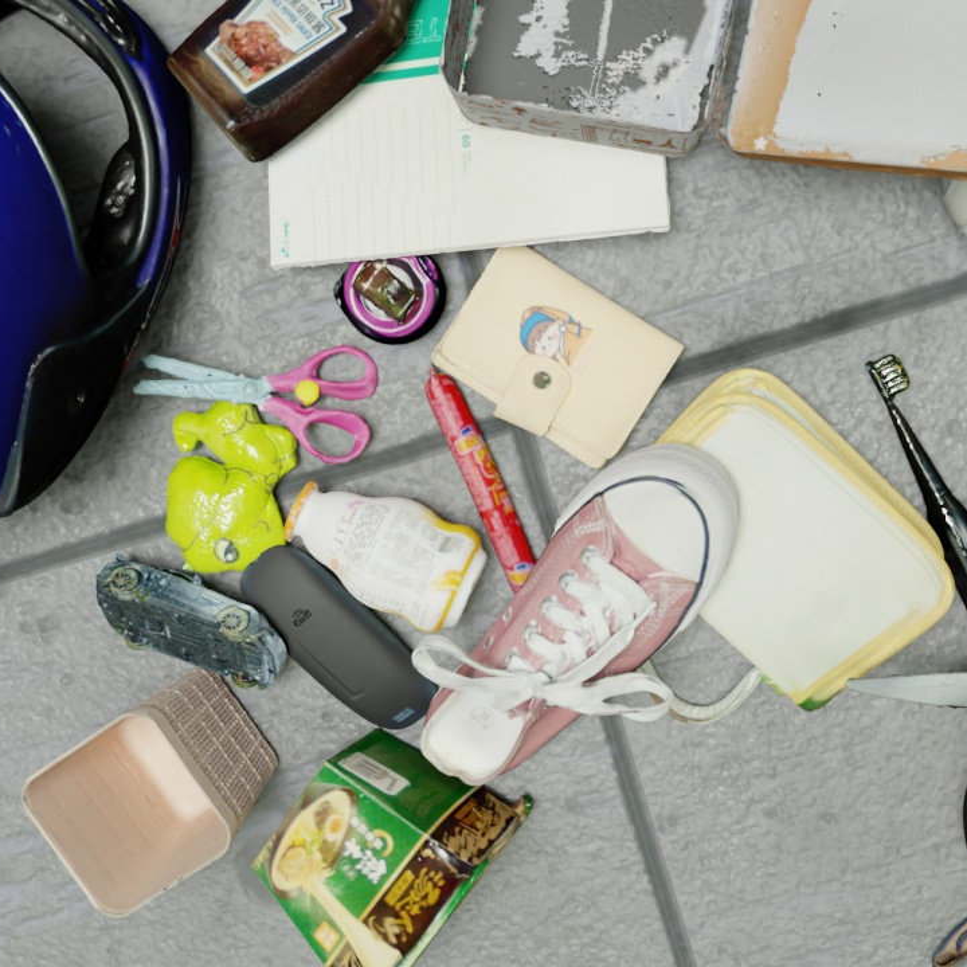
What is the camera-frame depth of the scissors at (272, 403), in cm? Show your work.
Edges: (146, 356), (370, 439)
Actual span parallel to the image plane ≈ 13.2 cm
Span in the image = sqrt((370 - 146)^2 + (439 - 356)^2) = 239 px
Focal length ≈ 1230 px
Depth = focal length * actual span / span in the image = 1230 * 13.2 / 239 = 67.9 cm
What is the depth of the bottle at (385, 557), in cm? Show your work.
Edges: (290, 507), (471, 594)
Actual span parallel to the image plane ≈ 11.1 cm
Span in the image = sqrt((471 - 290)^2 + (594 - 507)^2) = 201 px
Depth = focal length * actual span / span in the image = 1230 * 11.1 / 201 = 67.9 cm
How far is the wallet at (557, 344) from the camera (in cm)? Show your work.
Edges: (465, 301), (643, 414)
Actual span parallel to the image plane ≈ 11.5 cm
Span in the image = sqrt((643 - 465)^2 + (414 - 301)^2) = 211 px
Depth = focal length * actual span / span in the image = 1230 * 11.5 / 211 = 67.0 cm
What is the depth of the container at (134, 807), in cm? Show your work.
Edges: (60, 861), (258, 727)
Actual span parallel to the image plane ≈ 13.4 cm
Span in the image = sqrt((258 - 60)^2 + (861 - 727)^2) = 239 px
Depth = focal length * actual span / span in the image = 1230 * 13.4 / 239 = 69.0 cm
